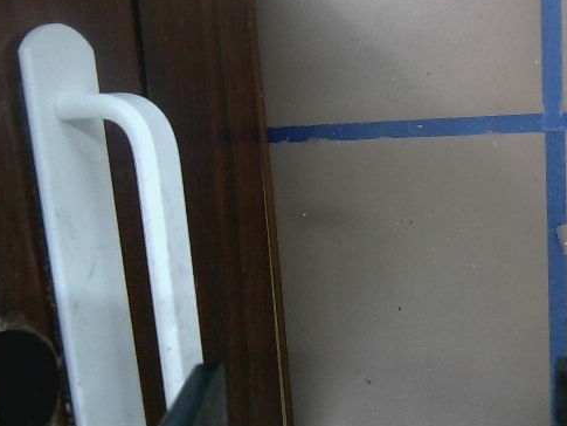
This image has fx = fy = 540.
Euclidean distance, fingertips → the white bar handle at (68, 110)? Use inches. No need to be exact. Reply in plain English.
Answer: Looks like 5 inches.
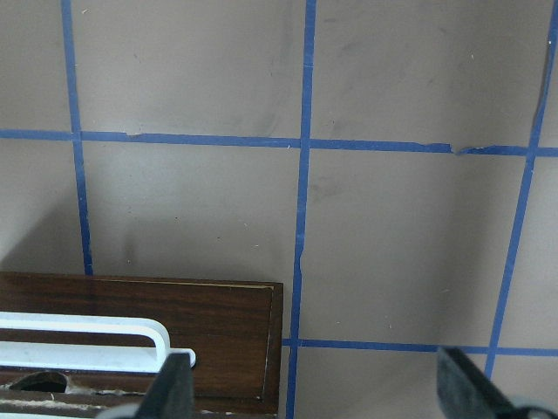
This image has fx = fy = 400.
Euclidean distance, fingertips → the white bar handle at (51, 355)? Use inches. No need to be exact. Reply in plain English.
Answer: Looks like 10 inches.
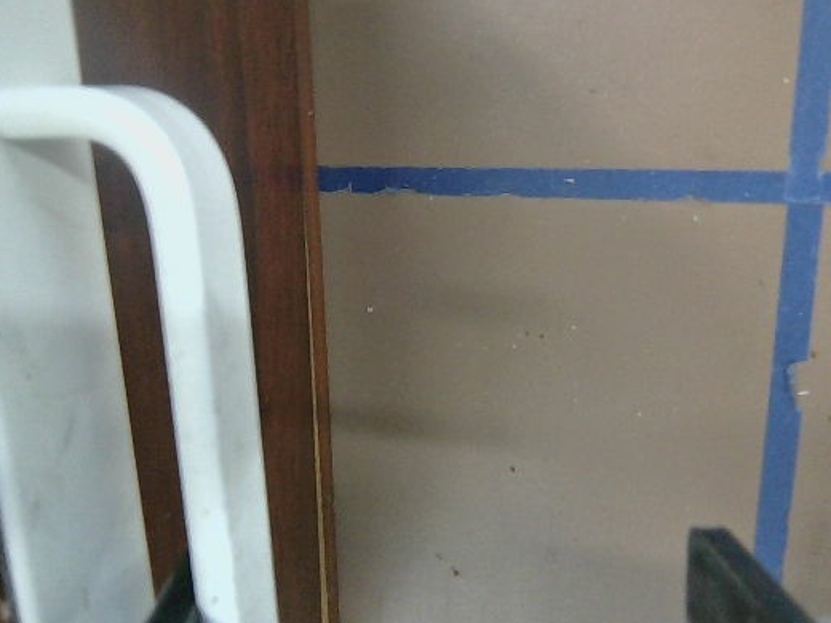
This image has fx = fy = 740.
Euclidean distance, fingertips → the white bar handle at (171, 157)? Use inches. No need to be exact. Reply in plain English.
Answer: Looks like 4 inches.
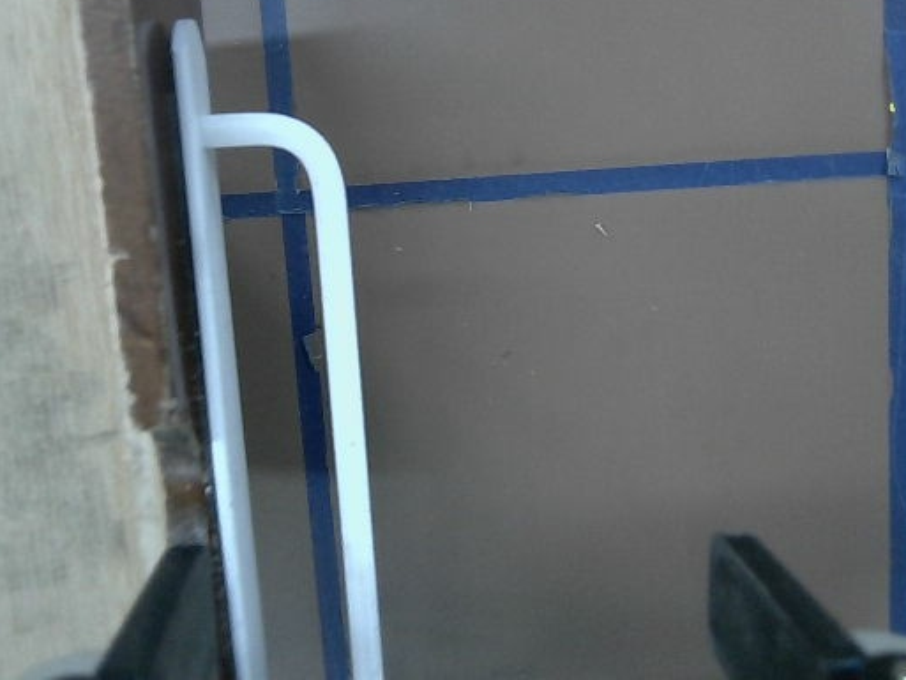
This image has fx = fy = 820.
Euclidean distance, fingertips → the white bar handle at (207, 133)? Use inches. No need to be exact. Reply in plain English.
Answer: Looks like 4 inches.
